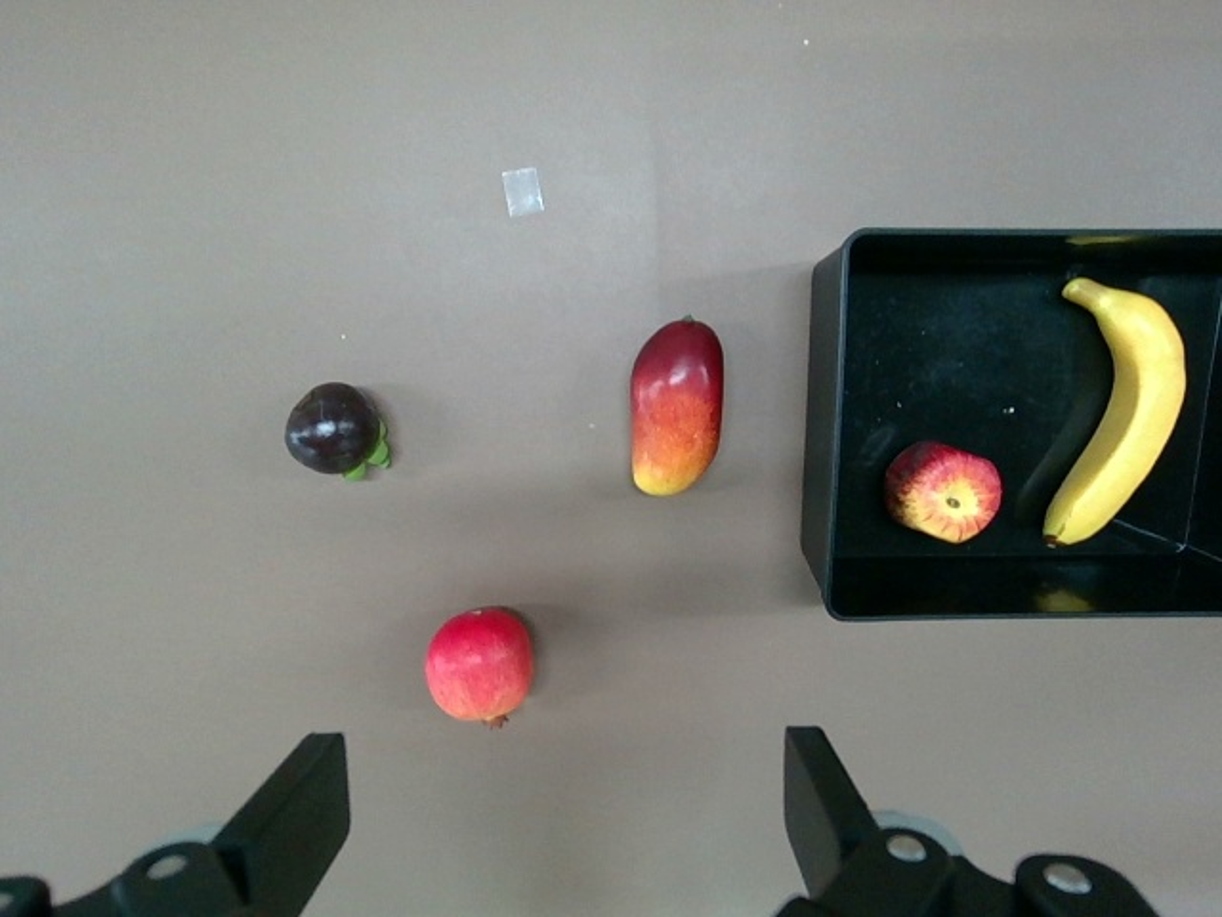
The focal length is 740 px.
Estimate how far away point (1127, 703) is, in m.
0.597
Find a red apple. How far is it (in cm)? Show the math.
Location: (944, 488)
Edge pixels: (927, 534), (956, 449)
Size in pixels = √((956 − 927)² + (534 − 449)²) = 90 px
Real size ≈ 6.0 cm
Distance from the camera = focal length × real size ÷ size in pixels = 740 × 6.0 ÷ 90 = 49.3 cm
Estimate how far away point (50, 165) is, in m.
0.500
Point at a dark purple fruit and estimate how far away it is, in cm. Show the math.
Location: (333, 430)
Edge pixels: (287, 429), (384, 429)
Size in pixels = 384 − 287 = 97 px
Real size ≈ 6.2 cm
Distance from the camera = focal length × real size ÷ size in pixels = 740 × 6.2 ÷ 97 = 47.3 cm
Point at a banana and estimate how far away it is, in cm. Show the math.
Location: (1142, 339)
Edge pixels: (1109, 521), (1127, 290)
Size in pixels = √((1127 − 1109)² + (521 − 290)²) = 232 px
Real size ≈ 16.3 cm
Distance from the camera = focal length × real size ÷ size in pixels = 740 × 16.3 ÷ 232 = 52.0 cm
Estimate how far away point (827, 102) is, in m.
0.501
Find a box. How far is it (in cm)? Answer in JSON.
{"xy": [948, 339], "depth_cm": 53.5}
